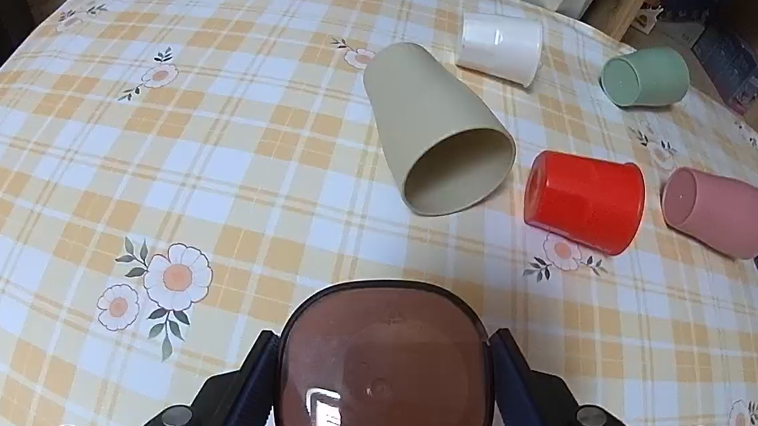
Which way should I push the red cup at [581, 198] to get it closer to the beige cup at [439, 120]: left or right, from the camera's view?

left

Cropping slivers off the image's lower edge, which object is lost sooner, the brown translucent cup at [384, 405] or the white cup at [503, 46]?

the brown translucent cup

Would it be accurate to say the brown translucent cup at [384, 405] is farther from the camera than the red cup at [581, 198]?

no

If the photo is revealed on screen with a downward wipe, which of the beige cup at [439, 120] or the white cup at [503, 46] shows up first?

the white cup

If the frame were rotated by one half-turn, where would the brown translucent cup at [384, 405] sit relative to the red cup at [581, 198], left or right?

right

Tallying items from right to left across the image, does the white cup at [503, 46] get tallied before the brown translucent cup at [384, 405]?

yes

